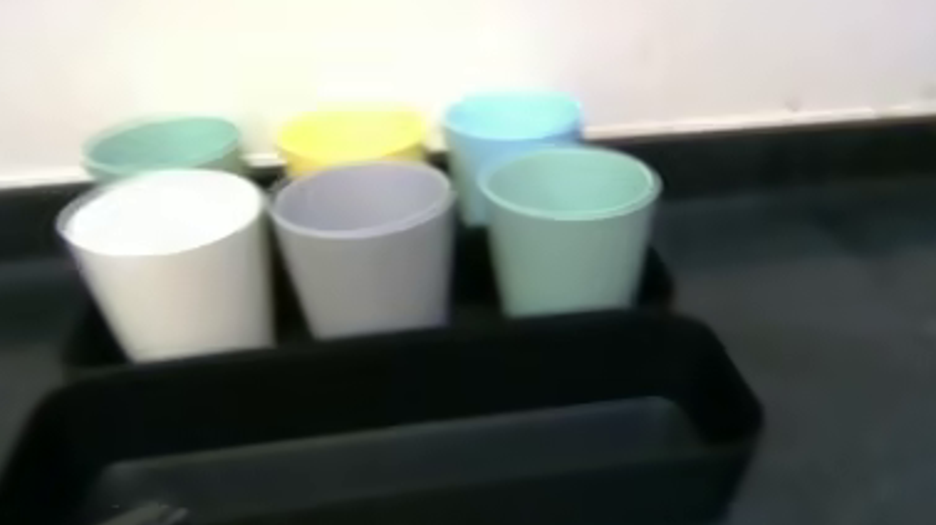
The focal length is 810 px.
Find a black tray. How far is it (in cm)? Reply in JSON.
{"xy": [387, 451], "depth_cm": 34.0}
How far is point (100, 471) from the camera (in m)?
0.330
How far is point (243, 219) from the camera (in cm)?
36.4
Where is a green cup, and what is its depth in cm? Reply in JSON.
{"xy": [573, 194], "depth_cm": 40.5}
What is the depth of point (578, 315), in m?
0.342
